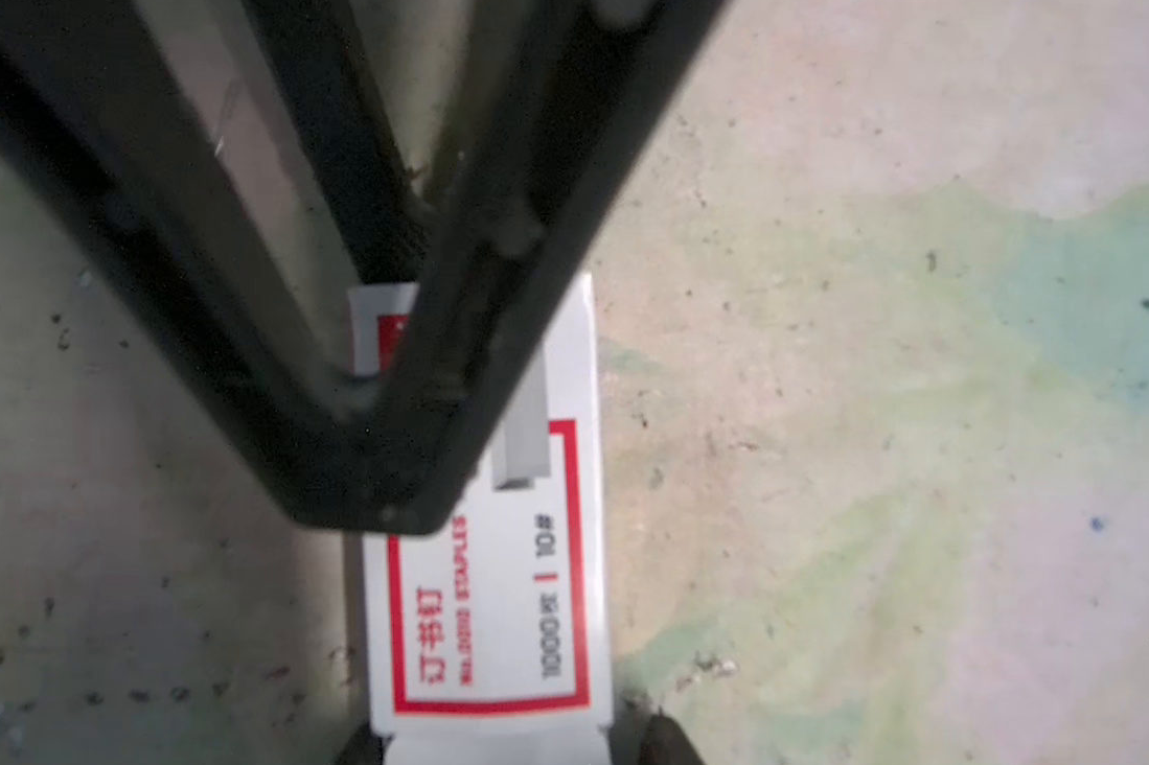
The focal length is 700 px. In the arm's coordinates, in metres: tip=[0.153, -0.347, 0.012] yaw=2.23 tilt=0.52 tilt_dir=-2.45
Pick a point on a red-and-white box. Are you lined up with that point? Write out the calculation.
Red-and-white box: pixel (488, 623)
Spot straight below the gripper: (508, 749)
Gap right in the picture ≈ -0.003 m
Gap up in the picture ≈ 0.016 m
Picture right, in the arm's axes = (cos(yaw), sin(yaw)) = (cos(2.23), sin(2.23)) = (-0.612, 0.790)
Picture up, in the arm's axes = (-sin(yaw), cos(yaw)) = (-0.790, -0.612)
Move = gap right × picture right + gap up × picture up = -0.003 × (-0.612, 0.790) + 0.016 × (-0.790, -0.612) = (-0.011, -0.012) m
Target = tip + move = (0.153, -0.347) + (-0.011, -0.012) = (0.142, -0.359) m
Length of the move = √((-0.011)² + (-0.012)²) = 0.016 m
Lined up (within 0.02 m)? 0.016 < 0.02, so yes
